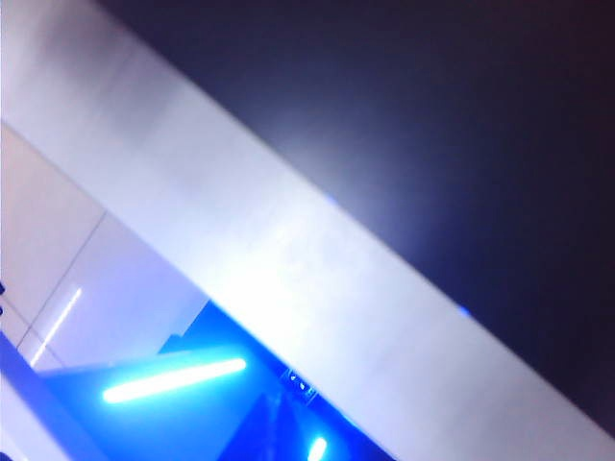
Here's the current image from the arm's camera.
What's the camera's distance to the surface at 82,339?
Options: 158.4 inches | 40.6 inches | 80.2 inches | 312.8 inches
40.6 inches

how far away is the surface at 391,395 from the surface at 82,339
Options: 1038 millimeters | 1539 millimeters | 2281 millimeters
1038 millimeters

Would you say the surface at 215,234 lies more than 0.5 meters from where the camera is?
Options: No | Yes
No

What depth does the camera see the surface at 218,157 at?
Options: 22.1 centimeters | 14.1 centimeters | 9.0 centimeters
22.1 centimeters

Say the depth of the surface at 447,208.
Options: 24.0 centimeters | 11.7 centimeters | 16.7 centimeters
11.7 centimeters

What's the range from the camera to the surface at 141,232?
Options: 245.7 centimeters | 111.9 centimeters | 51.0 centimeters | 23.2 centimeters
23.2 centimeters

